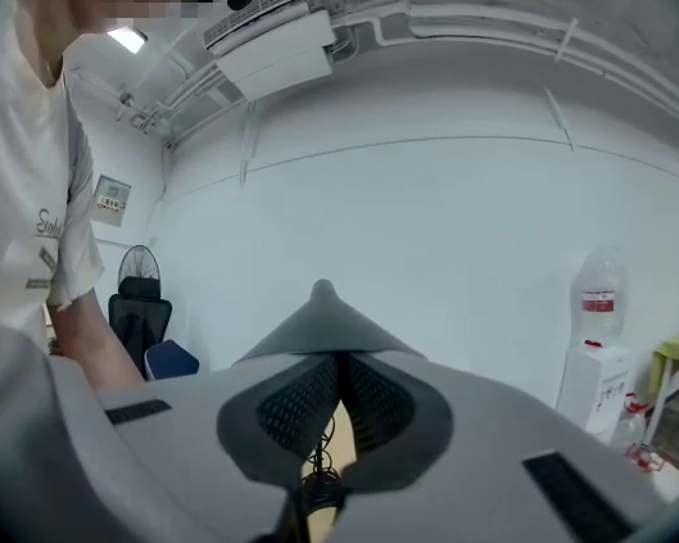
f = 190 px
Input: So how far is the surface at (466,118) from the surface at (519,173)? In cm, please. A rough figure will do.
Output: About 52 cm.
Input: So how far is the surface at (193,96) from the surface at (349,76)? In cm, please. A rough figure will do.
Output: About 179 cm.
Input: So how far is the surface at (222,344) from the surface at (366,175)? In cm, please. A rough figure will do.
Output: About 172 cm.
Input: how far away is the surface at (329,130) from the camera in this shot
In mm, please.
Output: Somewhere near 1279 mm.
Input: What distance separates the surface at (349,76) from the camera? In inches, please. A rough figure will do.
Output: I'd say 50 in.
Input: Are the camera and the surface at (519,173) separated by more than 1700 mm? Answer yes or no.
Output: No.
